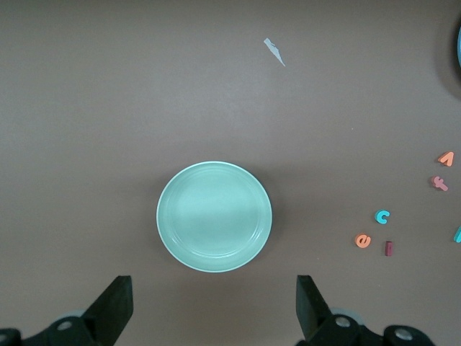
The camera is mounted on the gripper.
The green plate at (215, 212) has a width of 20 centimetres.
In camera coordinates, the green plate at (215, 212) has a depth of 50 centimetres.
